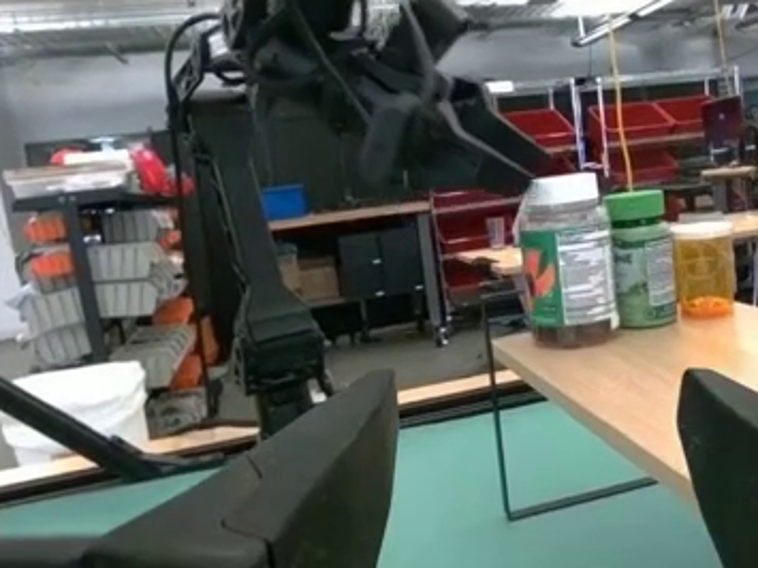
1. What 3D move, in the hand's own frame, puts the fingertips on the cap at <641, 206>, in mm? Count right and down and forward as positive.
[108, 68, 375]
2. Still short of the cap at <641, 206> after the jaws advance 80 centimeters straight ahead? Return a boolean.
False
